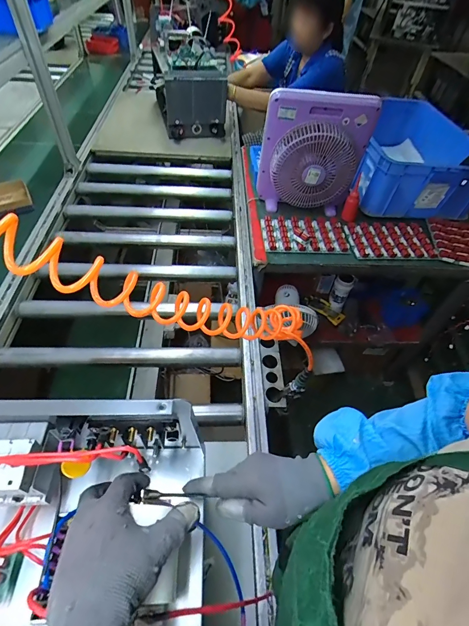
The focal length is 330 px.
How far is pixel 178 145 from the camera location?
1415mm

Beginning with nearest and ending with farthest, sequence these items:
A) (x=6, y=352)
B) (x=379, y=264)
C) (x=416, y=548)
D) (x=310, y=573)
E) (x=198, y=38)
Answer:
1. (x=416, y=548)
2. (x=310, y=573)
3. (x=6, y=352)
4. (x=379, y=264)
5. (x=198, y=38)

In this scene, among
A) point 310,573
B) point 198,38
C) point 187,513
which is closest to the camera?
point 310,573

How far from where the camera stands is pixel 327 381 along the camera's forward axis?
61.66 inches

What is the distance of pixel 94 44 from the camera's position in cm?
197.2

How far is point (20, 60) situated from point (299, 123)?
833 millimetres

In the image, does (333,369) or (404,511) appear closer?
(404,511)

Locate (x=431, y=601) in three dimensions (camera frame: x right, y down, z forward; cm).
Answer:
(11.0, 16.1, 18.4)

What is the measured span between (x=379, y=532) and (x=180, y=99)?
1537 mm

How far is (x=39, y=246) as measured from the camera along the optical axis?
3.397 ft

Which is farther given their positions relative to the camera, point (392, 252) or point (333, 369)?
point (333, 369)

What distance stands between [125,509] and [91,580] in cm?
5.5

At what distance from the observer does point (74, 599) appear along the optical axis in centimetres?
22.9

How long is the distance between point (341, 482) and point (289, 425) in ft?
3.423

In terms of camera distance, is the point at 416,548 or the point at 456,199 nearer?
the point at 416,548

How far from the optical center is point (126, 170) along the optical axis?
4.325 ft

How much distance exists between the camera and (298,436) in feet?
4.376

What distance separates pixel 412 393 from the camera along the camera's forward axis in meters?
1.537

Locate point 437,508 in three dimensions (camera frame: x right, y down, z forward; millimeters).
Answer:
(131, 126, 212)

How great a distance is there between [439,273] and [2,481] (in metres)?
1.160

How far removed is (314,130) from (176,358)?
728 mm

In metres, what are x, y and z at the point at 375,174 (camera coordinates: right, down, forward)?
(0.448, -0.440, 1.045)

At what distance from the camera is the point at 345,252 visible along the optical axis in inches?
39.71
